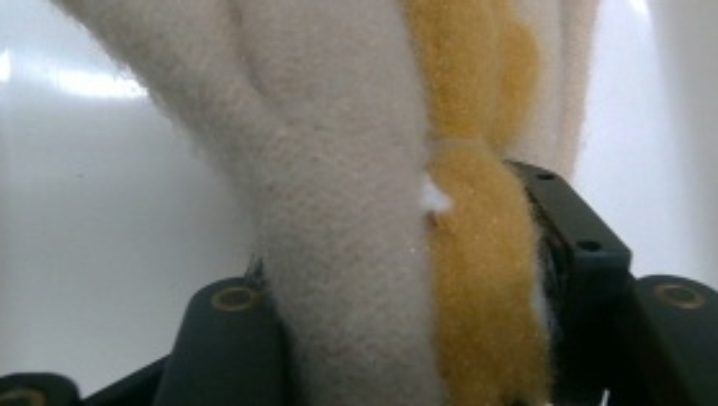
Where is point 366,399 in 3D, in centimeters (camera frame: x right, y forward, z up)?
(0.1, 6.4, -2.3)

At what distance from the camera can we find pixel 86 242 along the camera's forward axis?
0.551 ft

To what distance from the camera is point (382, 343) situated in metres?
0.064

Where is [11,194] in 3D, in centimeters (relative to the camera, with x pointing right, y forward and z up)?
(-10.0, 16.5, 0.2)

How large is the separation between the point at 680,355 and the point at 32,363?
0.168 m

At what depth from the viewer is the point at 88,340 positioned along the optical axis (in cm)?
16.5

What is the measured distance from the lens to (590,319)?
73mm

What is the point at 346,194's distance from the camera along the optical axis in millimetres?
69

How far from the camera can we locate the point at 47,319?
0.164 m

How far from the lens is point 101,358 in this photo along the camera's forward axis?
0.542 feet

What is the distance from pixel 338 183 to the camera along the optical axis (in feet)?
0.228

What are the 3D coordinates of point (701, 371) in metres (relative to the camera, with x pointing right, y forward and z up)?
(0.035, 0.055, -0.017)

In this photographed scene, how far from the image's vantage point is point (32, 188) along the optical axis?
0.167 metres

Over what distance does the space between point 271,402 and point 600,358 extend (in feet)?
0.153
